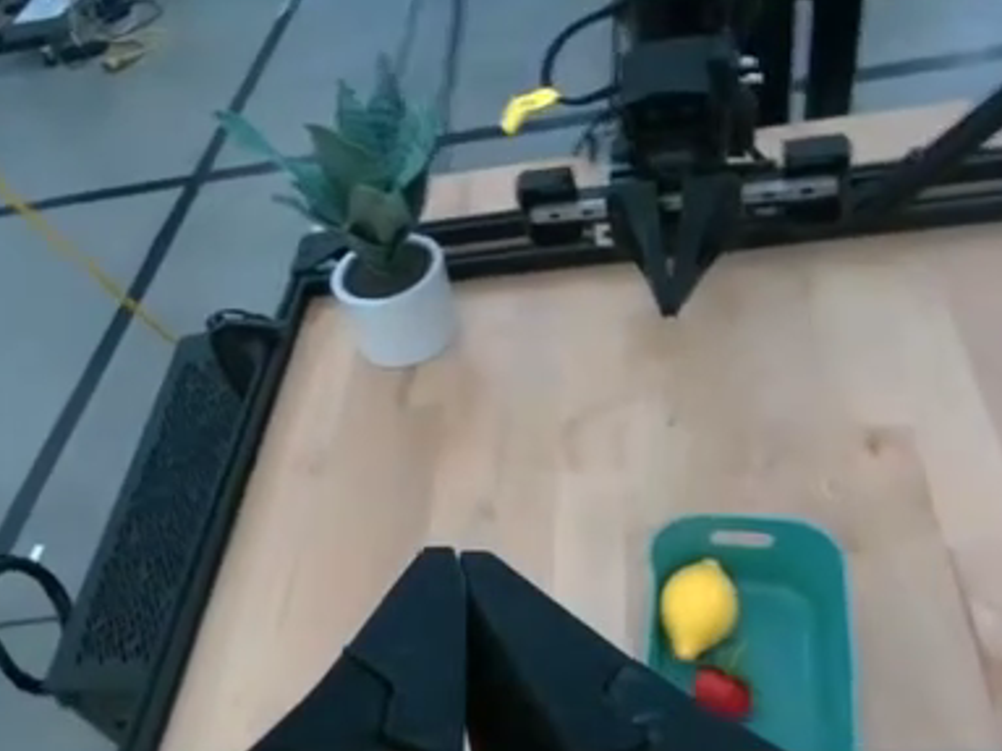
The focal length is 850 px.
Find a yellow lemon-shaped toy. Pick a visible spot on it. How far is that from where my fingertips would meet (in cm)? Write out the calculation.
Where the fingertips would meet: at (467, 595), depth ≈ 11.0 cm
Yellow lemon-shaped toy: at (699, 592), depth ≈ 48.4 cm
Ahead = object depth - fingertip depth = 48.4 - 11.0 = 37.4 cm
Right of the fingertips ≈ 16.8 cm
Down from the fingertips ≈ 6.4 cm
Total distance = √(ahead² + right² + down²) = √(37.4² + 16.8² + 6.4²) = 41.5 cm
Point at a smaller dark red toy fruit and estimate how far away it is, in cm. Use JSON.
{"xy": [723, 689], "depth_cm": 45.4}
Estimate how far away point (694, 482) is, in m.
0.58
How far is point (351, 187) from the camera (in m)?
0.61
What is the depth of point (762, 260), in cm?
69.9
